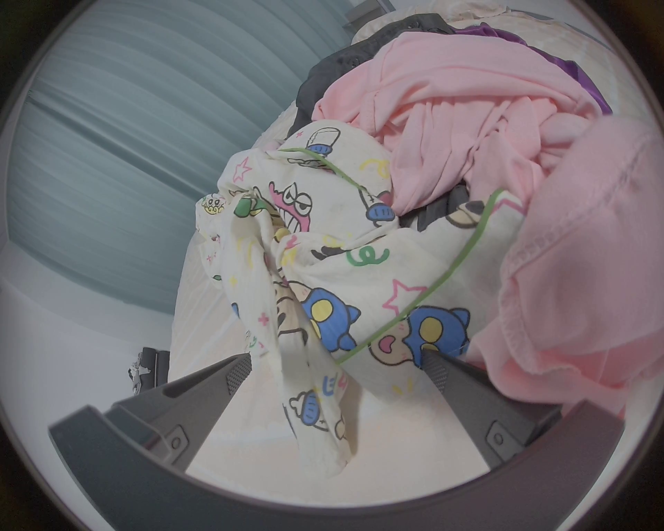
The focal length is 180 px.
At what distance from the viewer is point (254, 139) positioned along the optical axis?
3.235 ft

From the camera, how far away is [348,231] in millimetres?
99

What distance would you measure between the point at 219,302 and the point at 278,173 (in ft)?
0.866

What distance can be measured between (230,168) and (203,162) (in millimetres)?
1233

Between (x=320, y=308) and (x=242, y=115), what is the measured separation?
135.5 centimetres

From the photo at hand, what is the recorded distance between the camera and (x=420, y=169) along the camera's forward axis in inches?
3.31

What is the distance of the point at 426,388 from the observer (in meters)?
0.078

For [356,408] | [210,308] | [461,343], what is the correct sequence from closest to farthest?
[461,343] → [356,408] → [210,308]

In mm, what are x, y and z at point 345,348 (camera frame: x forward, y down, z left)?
(94, 46, -8)

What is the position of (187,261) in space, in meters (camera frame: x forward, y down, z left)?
(0.761, -0.023, 0.731)

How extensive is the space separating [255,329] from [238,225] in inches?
3.16

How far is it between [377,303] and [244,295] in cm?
9.0

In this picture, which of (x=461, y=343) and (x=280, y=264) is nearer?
(x=461, y=343)

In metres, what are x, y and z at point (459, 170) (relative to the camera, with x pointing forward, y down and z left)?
(0.070, -0.047, -0.063)

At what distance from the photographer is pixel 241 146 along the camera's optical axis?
987 mm

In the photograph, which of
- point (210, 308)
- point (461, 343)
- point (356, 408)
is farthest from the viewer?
point (210, 308)

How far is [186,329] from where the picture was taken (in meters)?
0.404

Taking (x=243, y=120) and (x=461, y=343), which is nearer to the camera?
(x=461, y=343)

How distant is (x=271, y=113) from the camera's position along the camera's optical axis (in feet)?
3.014

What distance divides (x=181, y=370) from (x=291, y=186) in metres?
0.579

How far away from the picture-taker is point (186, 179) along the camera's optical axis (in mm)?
954

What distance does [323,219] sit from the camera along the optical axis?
0.107 m

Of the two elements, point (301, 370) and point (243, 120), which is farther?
point (243, 120)
